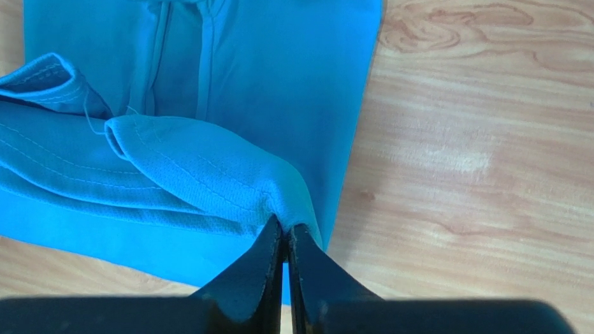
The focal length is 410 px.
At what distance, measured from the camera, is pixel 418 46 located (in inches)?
9.31

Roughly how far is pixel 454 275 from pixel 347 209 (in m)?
0.08

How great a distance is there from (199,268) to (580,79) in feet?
0.85

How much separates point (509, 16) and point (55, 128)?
0.25m

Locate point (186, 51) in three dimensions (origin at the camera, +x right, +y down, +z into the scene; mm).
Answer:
(-69, -72, 256)

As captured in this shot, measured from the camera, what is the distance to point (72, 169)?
19.8cm

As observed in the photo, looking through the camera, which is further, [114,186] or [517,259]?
[517,259]

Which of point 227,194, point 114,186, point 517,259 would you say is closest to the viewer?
point 227,194

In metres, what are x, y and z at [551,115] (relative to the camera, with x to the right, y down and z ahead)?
(0.144, -0.029, 0.233)

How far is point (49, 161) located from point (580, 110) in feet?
0.93

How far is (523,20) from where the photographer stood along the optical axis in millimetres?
224

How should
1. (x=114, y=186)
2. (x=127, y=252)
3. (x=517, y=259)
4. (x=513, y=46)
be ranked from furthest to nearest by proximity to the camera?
1. (x=127, y=252)
2. (x=517, y=259)
3. (x=513, y=46)
4. (x=114, y=186)

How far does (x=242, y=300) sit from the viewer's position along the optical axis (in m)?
0.07

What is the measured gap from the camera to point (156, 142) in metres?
0.16

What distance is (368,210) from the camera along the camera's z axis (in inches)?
10.55

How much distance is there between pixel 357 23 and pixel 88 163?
0.16 metres

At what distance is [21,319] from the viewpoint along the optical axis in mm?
32

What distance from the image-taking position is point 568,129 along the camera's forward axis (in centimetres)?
23.4

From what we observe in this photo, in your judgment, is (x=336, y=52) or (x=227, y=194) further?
(x=336, y=52)

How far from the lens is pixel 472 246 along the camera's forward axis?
261 millimetres

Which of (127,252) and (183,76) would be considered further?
(127,252)

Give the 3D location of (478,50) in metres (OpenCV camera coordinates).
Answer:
(0.102, -0.065, 0.232)

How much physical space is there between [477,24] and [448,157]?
0.08 m
